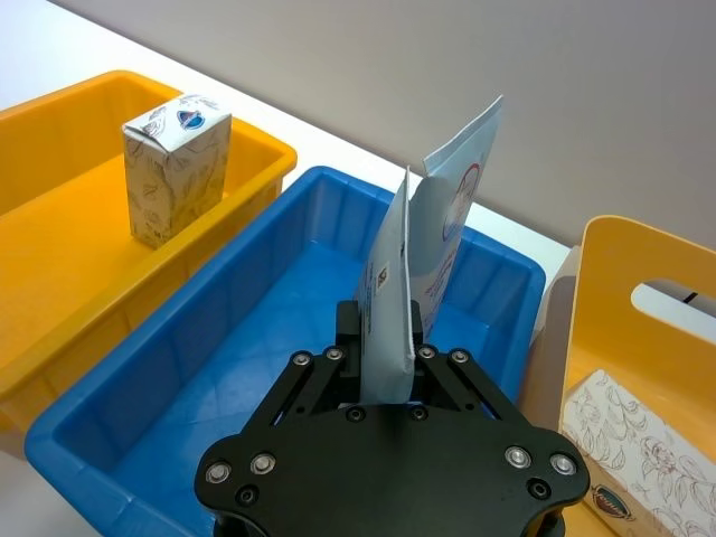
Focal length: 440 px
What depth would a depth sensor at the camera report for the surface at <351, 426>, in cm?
11.8
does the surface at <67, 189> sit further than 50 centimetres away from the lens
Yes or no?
no
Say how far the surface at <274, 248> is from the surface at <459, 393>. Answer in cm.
19.8
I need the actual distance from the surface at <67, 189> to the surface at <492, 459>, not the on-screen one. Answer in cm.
37.4
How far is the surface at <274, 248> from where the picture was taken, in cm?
30.6
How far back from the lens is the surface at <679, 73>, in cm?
27.8
